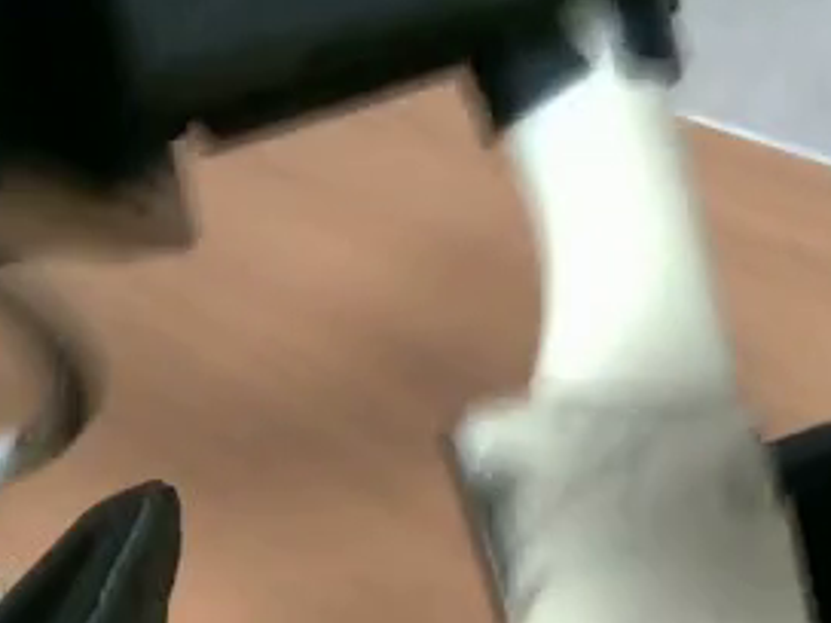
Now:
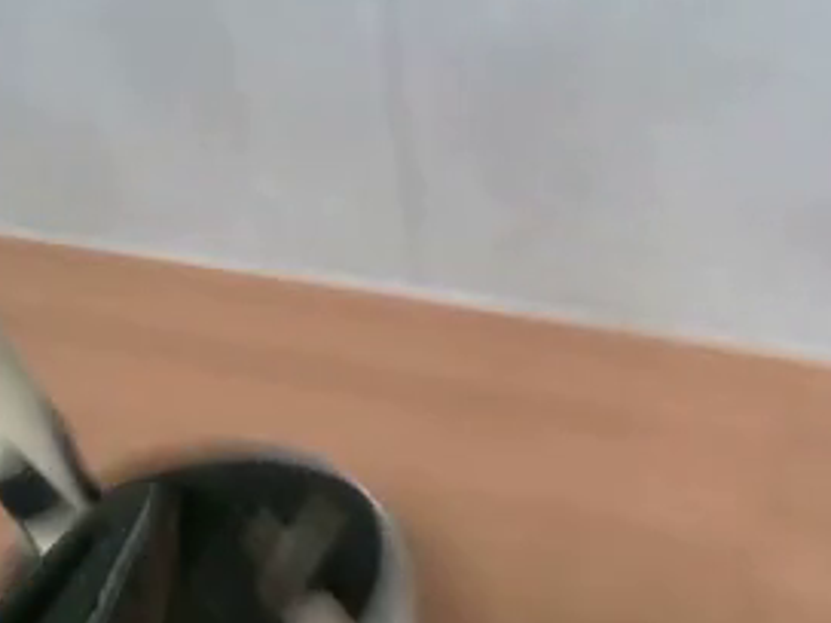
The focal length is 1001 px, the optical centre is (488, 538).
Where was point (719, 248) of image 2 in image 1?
out of view
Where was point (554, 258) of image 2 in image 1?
out of view
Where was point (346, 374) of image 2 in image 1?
out of view
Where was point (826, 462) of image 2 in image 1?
out of view
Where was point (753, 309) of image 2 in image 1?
out of view
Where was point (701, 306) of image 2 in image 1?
out of view
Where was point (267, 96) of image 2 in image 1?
out of view
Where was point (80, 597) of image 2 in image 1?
on the gripper
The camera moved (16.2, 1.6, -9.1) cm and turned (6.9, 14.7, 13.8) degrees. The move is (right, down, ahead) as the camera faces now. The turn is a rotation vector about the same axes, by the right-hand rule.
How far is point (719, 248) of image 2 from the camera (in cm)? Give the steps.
Match in image 1: out of view, so can't triangulate
Estimated depth ≈ 67.3 cm
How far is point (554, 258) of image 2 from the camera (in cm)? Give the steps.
Match in image 1: out of view, so can't triangulate
Estimated depth ≈ 72.2 cm
